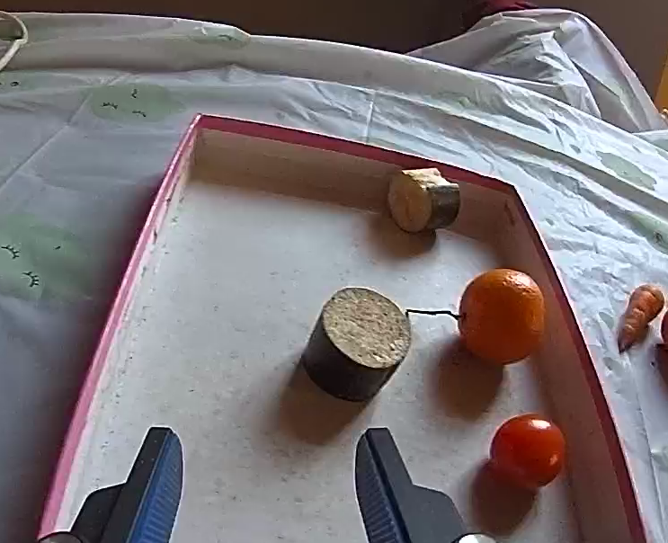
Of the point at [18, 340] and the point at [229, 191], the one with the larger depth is the point at [229, 191].
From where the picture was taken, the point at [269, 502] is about 16.5 cm away.
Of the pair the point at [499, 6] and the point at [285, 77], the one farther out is the point at [499, 6].
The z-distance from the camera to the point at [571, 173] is 40.0 cm.
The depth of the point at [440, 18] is 114.2 cm.
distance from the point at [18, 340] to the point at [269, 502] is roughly 11.4 cm
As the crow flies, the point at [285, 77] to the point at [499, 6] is 61.6 cm.
